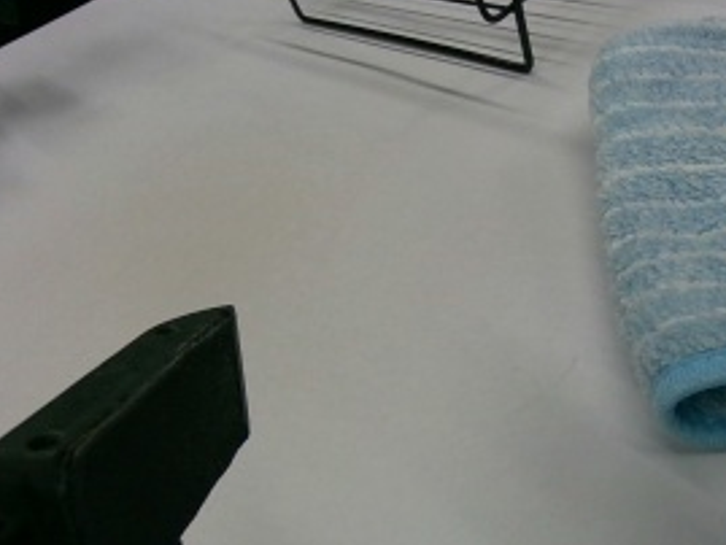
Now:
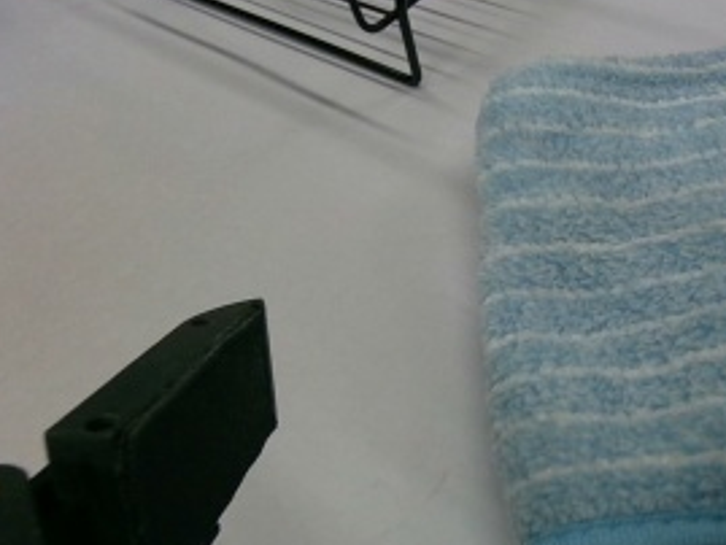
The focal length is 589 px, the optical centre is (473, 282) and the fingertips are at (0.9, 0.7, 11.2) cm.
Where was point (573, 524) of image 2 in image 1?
[698, 354]
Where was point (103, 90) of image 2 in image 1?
[264, 101]
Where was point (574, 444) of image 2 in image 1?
[694, 301]
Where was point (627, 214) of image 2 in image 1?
out of view
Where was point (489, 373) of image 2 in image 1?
[613, 268]
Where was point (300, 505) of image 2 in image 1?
[450, 387]
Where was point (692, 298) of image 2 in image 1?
out of view
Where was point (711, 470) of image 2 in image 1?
out of view
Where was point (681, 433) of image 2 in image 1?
out of view
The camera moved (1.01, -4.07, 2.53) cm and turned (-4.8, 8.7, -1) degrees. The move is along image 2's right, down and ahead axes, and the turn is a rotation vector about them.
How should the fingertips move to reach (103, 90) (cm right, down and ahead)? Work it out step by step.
Same point in image 1: (264, 101)
Lens distortion: small
Without the rotation = (264, 101) rotated by (4.8, -8.7, 1) degrees = (152, 25)
Shift in y = 25 - 90 = -65 px
Pixels from centre = 25 - 282 = -257 px
Depth = (focal length * move down - pixels from centre * move ahead) / shift = (589 * (-4.07) - (-257) * 2.53) / (-65) = (-2397.23 - (-650.21)) / (-65) = -1747.02 / (-65) = 26.9 cm
Right of the camera ≈ -17.1 cm
Down from the camera ≈ -8.9 cm
From the fingertips = (right, down, depth) - fingertips = (-17.1, -8.9, 26.9) - (0.9, 0.7, 11.2) = (-18.0, -9.6, 15.7) cm
Between the fingers? no
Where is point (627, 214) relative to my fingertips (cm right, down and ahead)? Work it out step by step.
Same point in image 1: out of view, so can't triangulate
Depth by eye ≈ 17.1 cm
Right of the camera = (x - centre x) * depth / focal length = (627 - 473) * 17.1 / 589 = 4.5 cm
Down from the camera = (y - centre y) * depth / focal length = (214 - 282) * 17.1 / 589 = -2.0 cm
From the fingertips = (right, down, depth) - fingertips = (4.5, -2.0, 17.1) - (0.9, 0.7, 11.2) = (3.6, -2.7, 5.9) cm
Between the fingers? no
